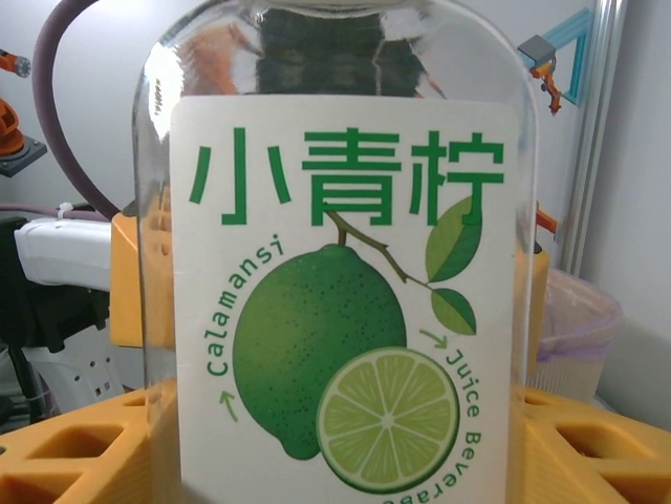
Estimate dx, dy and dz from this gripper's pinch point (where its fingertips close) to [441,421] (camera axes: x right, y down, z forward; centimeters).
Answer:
(1.6, -0.7, -2.8)

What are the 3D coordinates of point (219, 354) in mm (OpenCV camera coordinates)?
(-17, 15, 62)

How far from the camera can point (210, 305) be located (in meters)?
0.061

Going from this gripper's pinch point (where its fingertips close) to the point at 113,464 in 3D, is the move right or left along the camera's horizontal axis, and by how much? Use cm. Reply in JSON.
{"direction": "left", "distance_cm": 3.4}

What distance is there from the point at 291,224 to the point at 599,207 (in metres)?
0.918

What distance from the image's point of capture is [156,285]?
0.063 m

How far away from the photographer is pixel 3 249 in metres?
0.343

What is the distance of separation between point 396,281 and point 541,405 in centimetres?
4.2

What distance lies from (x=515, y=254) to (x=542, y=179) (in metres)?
0.813

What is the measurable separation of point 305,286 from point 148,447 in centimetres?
4.1

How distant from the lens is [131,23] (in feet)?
1.991

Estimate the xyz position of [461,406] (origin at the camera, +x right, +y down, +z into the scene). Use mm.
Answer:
(20, 25, 65)

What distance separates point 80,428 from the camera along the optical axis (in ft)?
0.234

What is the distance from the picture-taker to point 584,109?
2.385ft

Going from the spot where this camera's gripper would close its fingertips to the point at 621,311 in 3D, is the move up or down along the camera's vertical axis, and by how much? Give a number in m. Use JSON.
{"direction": "down", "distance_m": 0.037}

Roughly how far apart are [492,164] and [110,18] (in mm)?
728

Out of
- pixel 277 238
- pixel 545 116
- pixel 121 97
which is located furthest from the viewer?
pixel 545 116

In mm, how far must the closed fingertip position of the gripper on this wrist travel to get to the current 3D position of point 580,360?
474

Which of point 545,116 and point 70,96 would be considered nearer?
point 70,96

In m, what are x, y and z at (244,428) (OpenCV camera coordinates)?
(-0.014, 0.027, 0.063)

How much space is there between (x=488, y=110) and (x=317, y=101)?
26 mm

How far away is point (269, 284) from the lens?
61 millimetres

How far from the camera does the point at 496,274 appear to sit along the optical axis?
0.210ft

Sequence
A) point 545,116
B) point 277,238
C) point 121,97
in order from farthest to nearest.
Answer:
point 545,116 → point 121,97 → point 277,238

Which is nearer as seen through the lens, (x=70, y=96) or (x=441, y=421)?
(x=441, y=421)

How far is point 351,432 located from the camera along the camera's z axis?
0.209ft

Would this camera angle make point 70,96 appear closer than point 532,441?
No
